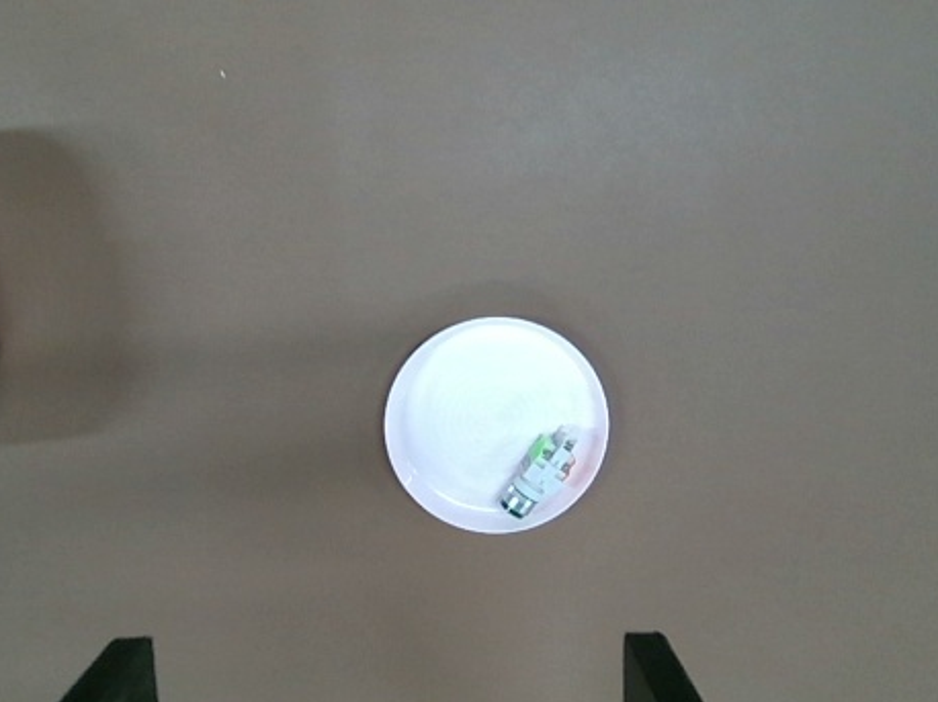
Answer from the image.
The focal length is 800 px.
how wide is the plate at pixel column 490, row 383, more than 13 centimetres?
Yes
